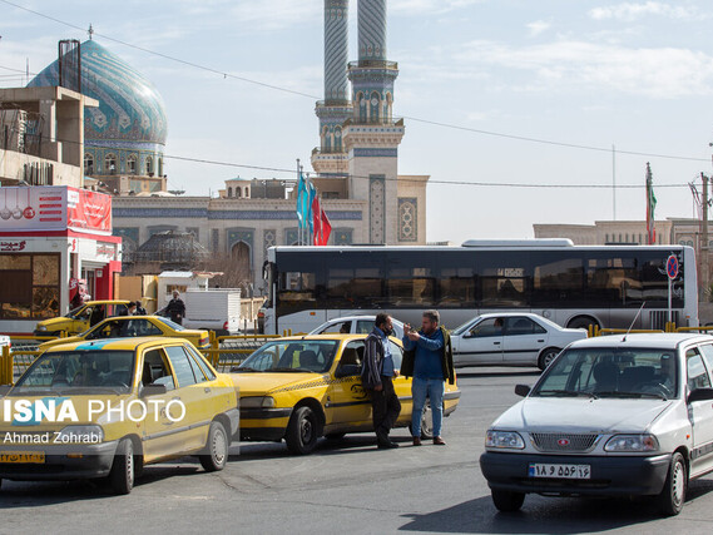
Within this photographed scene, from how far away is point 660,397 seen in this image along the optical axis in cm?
880

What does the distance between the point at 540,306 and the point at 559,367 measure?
21173mm

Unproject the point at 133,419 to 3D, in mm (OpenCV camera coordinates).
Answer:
(-1862, 1266, 9531)

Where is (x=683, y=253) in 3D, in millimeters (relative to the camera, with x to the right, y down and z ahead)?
(8675, -365, 30232)

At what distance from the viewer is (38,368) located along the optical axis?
33.3 feet

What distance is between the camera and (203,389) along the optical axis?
10.7 m

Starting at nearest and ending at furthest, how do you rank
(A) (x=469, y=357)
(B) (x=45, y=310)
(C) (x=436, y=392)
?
(C) (x=436, y=392) < (A) (x=469, y=357) < (B) (x=45, y=310)

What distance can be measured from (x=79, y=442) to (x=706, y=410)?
500 centimetres

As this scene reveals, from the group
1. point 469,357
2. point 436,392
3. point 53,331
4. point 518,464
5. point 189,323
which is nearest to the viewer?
point 518,464

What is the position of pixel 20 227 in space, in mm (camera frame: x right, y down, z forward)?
(-10264, -1225, 34915)

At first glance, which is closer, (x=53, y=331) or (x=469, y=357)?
(x=469, y=357)

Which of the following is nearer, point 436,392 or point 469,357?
point 436,392

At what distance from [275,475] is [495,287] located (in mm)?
20032

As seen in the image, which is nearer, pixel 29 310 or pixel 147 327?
pixel 147 327

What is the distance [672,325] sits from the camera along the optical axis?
26956mm

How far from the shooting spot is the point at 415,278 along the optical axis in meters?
30.5

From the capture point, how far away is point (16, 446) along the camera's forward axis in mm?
9167

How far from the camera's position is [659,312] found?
3033 centimetres

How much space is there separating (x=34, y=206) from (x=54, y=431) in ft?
88.5

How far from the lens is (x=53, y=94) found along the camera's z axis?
43.3 m

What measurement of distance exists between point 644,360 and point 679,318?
2222cm

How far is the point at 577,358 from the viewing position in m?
9.38

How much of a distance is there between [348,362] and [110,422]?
4.09m
